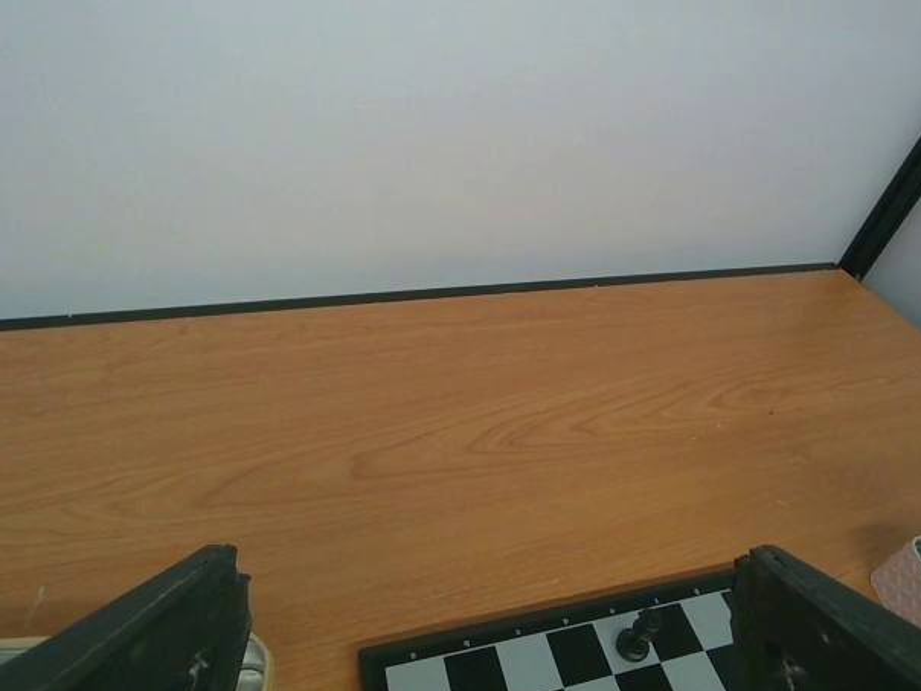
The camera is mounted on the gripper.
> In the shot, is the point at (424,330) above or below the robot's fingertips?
The point at (424,330) appears above the robot's fingertips in the shot.
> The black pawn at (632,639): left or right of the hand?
Measured against the claw, the black pawn at (632,639) lies right.
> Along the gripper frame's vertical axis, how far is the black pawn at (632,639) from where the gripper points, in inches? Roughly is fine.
In the gripper's frame, the vertical correction needed to align with the black pawn at (632,639) is 9 in down.
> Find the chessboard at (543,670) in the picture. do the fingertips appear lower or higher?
The fingertips are higher in the picture.
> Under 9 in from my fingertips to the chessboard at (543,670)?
nope
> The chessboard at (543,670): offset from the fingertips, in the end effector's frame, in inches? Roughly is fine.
In the end effector's own frame, reaching the chessboard at (543,670) takes a move of 1 in right, 9 in down and 7 in forward.
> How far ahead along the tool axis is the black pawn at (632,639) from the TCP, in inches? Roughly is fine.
Counting only the direction the gripper points, the black pawn at (632,639) is ahead of the jaw tips by 7 in.
